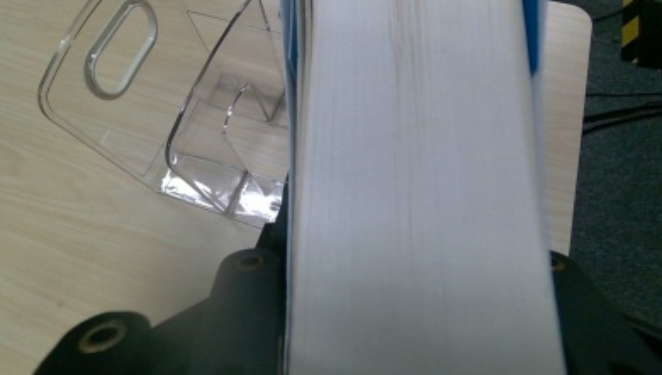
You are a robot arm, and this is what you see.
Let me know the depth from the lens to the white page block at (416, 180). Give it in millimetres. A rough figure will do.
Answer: The depth is 69 millimeters.
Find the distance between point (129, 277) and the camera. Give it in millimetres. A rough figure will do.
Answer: About 325 millimeters.
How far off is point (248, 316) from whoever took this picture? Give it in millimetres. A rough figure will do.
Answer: About 66 millimeters.
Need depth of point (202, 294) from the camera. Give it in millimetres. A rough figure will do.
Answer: 313 millimeters from the camera.
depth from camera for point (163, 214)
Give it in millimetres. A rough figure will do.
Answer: About 342 millimeters from the camera.
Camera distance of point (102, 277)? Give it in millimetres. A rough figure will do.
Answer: Estimated at 327 millimeters.
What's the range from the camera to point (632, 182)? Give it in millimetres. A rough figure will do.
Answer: I'd estimate 1024 millimeters.
